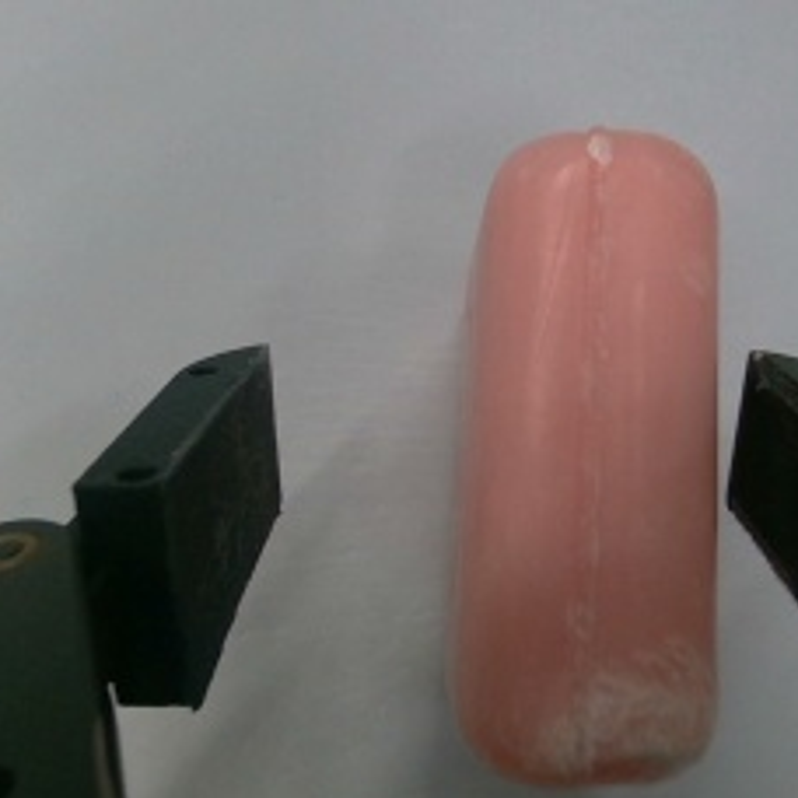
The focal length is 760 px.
width across the pink sausage (inches): 1.1
the pink sausage measured length (inches): 2.9
